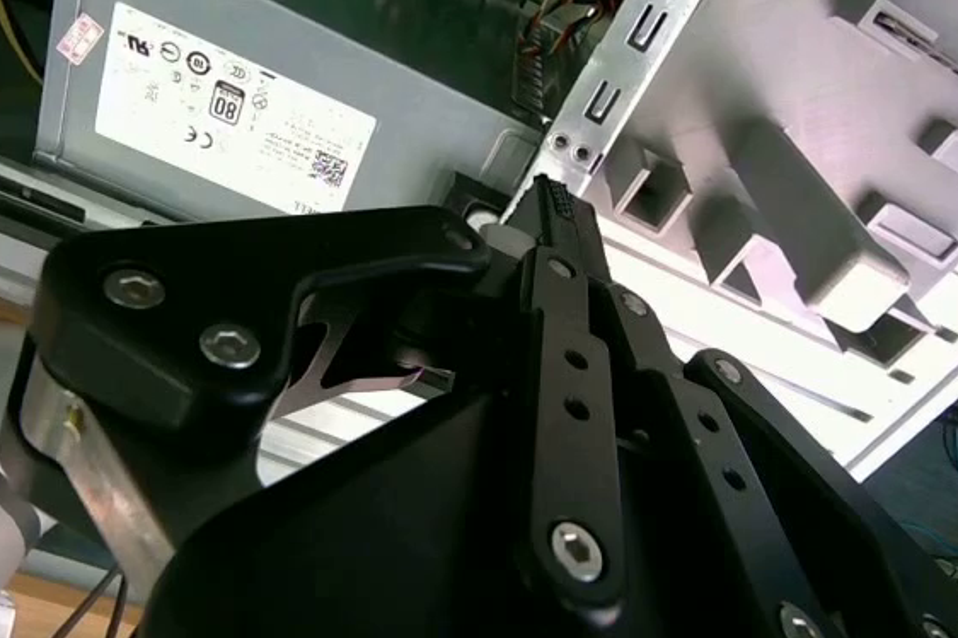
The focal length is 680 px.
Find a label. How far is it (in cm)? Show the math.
Pixel: (190, 103)
Edge pixels: (103, 65), (356, 173)
Span in the image = √((356 - 103)² + (173 - 65)²) = 275 px
Actual span ≈ 7.8 cm
Distance = focal length · actual span / span in the image = 680 · 7.8 / 275 = 19.3 cm
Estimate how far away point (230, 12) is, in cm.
18.5
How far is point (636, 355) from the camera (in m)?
0.110
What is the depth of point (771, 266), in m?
0.398
